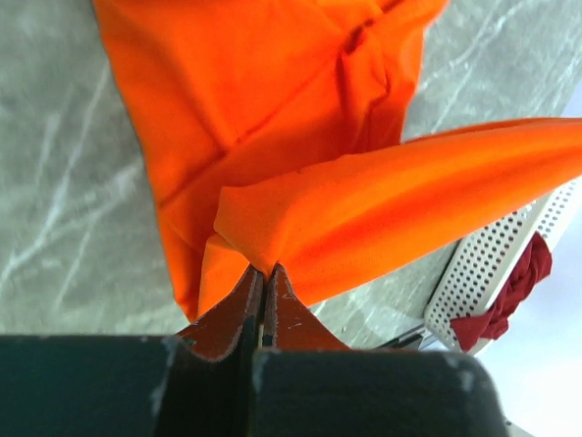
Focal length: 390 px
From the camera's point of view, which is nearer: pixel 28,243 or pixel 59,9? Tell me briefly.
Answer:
Of the two, pixel 28,243 and pixel 59,9, the one nearest the camera is pixel 59,9.
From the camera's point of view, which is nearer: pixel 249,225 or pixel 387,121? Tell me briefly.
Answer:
Of the two, pixel 249,225 and pixel 387,121, the one nearest the camera is pixel 249,225.
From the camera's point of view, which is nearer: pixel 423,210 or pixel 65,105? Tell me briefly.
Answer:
Of the two, pixel 423,210 and pixel 65,105, the one nearest the camera is pixel 65,105.
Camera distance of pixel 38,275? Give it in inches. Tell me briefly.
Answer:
From the viewpoint of this photo, pixel 38,275 is 7.5 inches away.
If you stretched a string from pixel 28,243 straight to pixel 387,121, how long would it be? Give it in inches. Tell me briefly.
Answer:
The vector from pixel 28,243 to pixel 387,121 has a length of 9.4 inches.
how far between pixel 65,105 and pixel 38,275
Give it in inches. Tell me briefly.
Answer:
The distance from pixel 65,105 to pixel 38,275 is 3.5 inches.
